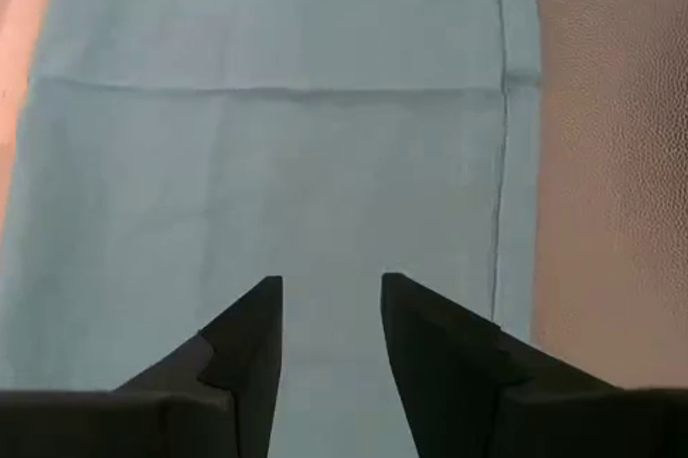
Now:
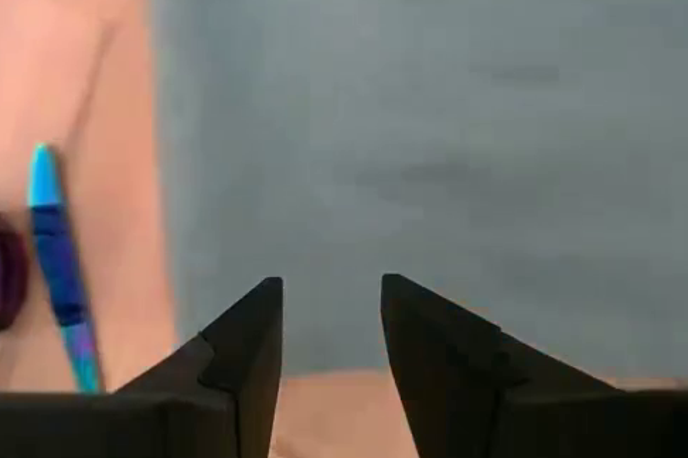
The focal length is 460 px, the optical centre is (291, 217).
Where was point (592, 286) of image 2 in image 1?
[317, 384]
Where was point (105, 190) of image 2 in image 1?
out of view
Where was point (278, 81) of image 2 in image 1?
[79, 261]
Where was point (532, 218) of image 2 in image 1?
hidden
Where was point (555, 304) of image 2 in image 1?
[296, 403]
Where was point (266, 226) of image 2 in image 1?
[82, 381]
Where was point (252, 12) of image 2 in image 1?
[54, 210]
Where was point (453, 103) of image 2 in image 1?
[206, 265]
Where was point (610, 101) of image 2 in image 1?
[304, 251]
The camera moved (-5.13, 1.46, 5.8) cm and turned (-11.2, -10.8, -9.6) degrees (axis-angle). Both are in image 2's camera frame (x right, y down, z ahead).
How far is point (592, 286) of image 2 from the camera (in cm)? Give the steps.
In image 1: (317, 384)
Lens distortion: small
With the camera's turn undone = (317, 384) rotated by (11.2, 10.8, 9.6) degrees = (382, 300)
Disparity in x = 382 - 592 = -210 px
Pixels from centre = 382 - 291 = 91 px
Depth = (focal length × move right - pixels from centre × move ahead) / disparity = (460 × (-5.13) - 91 × 5.8) / (-210) = (-2359.8 - 527.8) / (-210) = -2887.6 / (-210) = 13.8 cm
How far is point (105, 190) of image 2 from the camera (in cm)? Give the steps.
In image 1: out of view, so can't triangulate
Depth ≈ 19.5 cm
